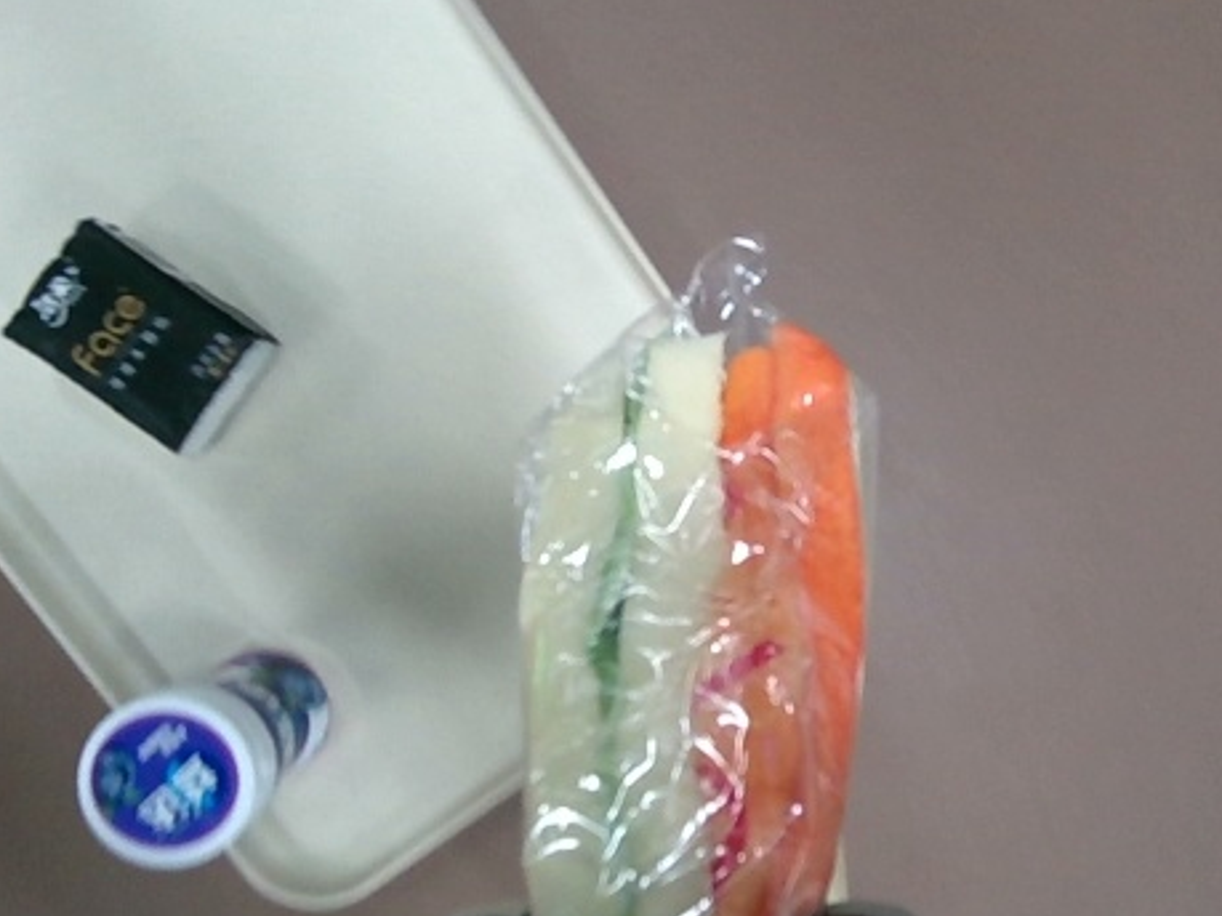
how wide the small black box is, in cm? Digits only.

5.1

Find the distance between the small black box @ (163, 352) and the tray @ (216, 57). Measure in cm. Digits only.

12.0

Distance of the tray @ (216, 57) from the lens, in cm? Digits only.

39.0

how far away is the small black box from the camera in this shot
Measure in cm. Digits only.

36.6

